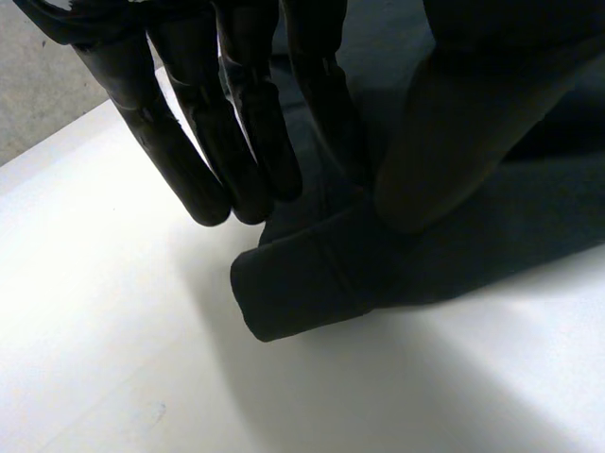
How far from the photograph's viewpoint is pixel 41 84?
21.00 inches

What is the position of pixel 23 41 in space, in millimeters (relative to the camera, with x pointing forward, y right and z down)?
(502, -382, -258)

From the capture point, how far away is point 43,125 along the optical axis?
0.556 meters

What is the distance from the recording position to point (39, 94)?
0.538 meters

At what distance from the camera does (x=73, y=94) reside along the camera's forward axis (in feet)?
1.836

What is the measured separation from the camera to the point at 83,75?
1.818 feet

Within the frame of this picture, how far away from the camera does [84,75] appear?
554mm

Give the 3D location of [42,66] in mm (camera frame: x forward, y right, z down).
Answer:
(525, -373, -233)

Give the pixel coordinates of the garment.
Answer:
(312, 284)

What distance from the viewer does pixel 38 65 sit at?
1.713 ft

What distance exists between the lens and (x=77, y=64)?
0.545 meters
